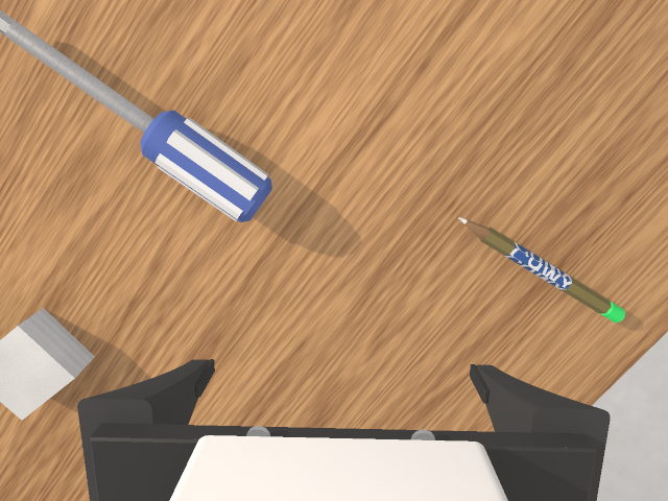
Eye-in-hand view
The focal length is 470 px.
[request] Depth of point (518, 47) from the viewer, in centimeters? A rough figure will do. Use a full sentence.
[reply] In this image, the depth of point (518, 47) is roughly 21 cm.
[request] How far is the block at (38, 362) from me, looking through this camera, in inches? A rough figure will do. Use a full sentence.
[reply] The camera sees the block at (38, 362) at a depth of 9 in.
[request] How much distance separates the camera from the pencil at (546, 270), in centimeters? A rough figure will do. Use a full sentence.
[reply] From the lens, the pencil at (546, 270) is about 23 cm away.
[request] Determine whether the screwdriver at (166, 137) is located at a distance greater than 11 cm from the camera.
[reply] yes
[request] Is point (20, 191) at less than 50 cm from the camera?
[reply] yes
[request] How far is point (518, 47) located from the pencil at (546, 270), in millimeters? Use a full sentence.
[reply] The direct distance between point (518, 47) and the pencil at (546, 270) works out to 105 mm.
